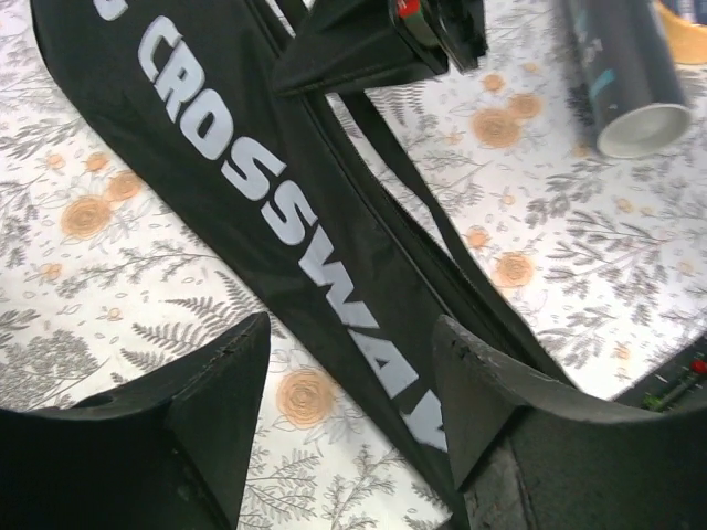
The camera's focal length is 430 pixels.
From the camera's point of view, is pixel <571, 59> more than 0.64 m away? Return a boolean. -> False
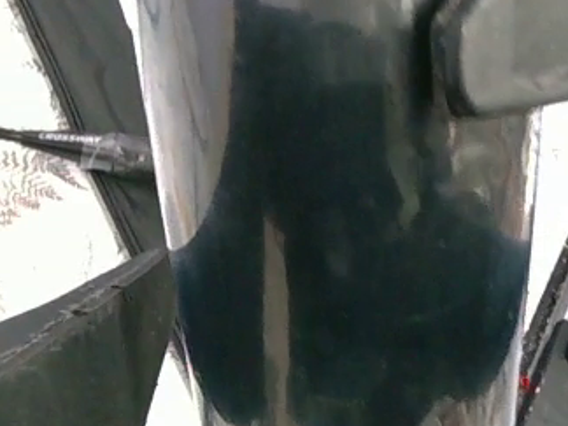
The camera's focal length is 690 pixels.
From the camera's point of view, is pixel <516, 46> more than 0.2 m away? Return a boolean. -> False
